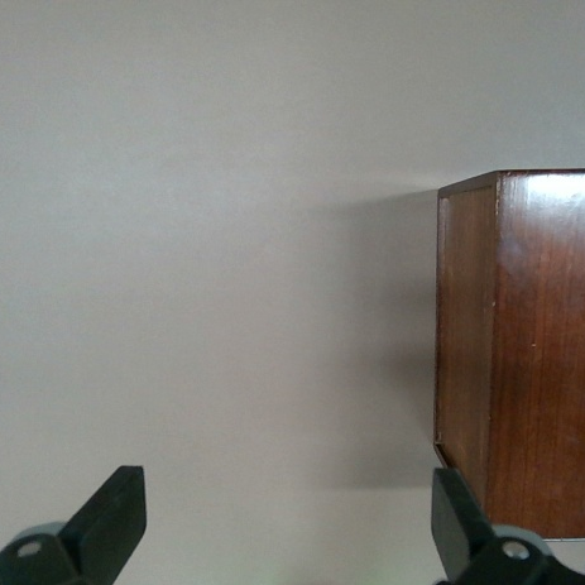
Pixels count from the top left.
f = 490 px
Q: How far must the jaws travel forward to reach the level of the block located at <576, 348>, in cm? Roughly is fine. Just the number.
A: 27
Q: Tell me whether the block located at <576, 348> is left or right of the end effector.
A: right
